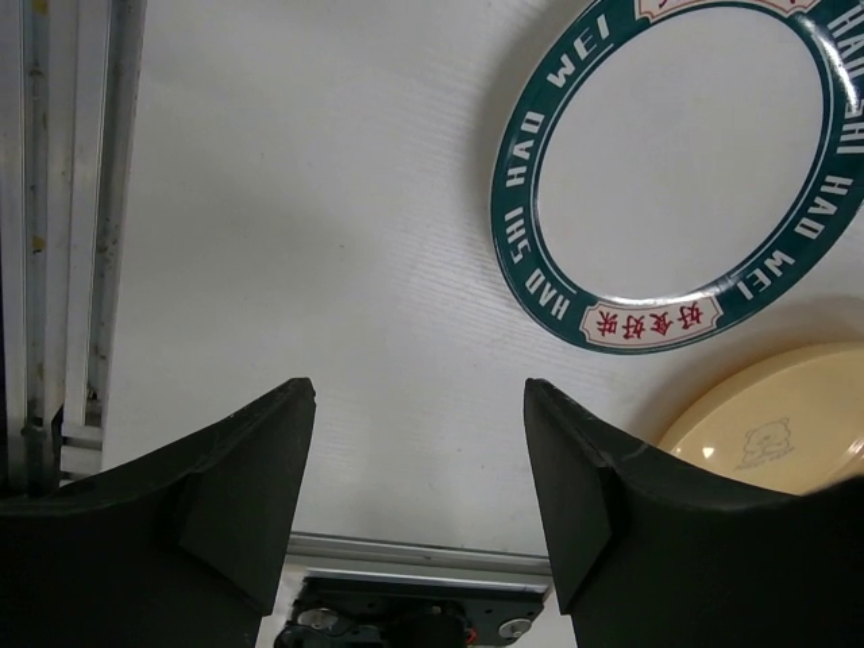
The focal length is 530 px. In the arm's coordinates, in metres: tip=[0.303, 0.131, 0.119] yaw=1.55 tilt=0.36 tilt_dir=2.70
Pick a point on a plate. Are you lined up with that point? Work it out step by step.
Plate: at (677, 178)
Spot straight below the gripper: (387, 242)
Gap right in the picture ≈ 0.132 m
Gap up in the picture ≈ 0.024 m
Picture right, in the arm's axes = (cos(yaw), sin(yaw)) = (cos(1.55), sin(1.55)) = (0.021, 1.000)
Picture up, in the arm's axes = (-sin(yaw), cos(yaw)) = (-1.000, 0.021)
Move = gap right * picture right + gap up * picture up = 0.132 * (0.021, 1.000) + 0.024 * (-1.000, 0.021) = (-0.021, 0.133) m
Goal = tip + move = (0.303, 0.131) + (-0.021, 0.133) = (0.282, 0.264) m
Length of the move = sqrt((-0.021)^2 + 0.133^2) = 0.135 m
Lined up (within 0.02 m)? 0.135 >= 0.02, so no
